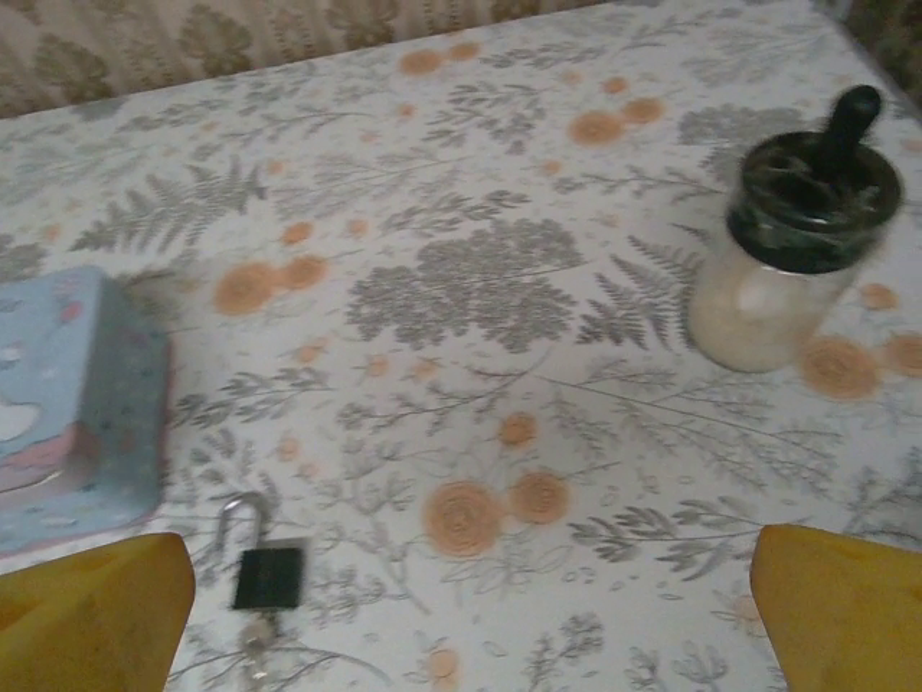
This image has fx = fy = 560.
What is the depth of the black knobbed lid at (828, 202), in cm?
24.3
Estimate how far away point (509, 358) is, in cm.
33.1
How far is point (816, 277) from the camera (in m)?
0.236
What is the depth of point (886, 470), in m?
0.271
